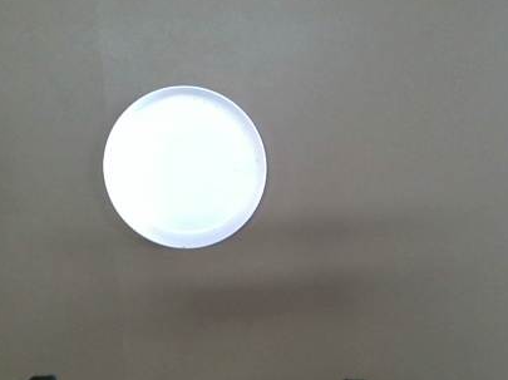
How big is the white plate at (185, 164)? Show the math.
Physical size ≈ 18.5 cm
Opposite edges: (165, 88), (204, 245)
Size in pixels = √((204 - 165)² + (245 - 88)²) = 162 px
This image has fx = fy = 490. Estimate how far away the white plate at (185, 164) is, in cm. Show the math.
Distance = focal length × physical size / size in pixels = 490 × 18.5 / 162 = 56.0 cm
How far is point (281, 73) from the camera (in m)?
0.55
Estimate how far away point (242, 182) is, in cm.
57.2
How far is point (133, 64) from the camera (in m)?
0.55
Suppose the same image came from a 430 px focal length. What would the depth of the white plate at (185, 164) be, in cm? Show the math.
Distance = focal length × physical size / size in pixels = 430 × 18.5 / 162 = 49.1 cm
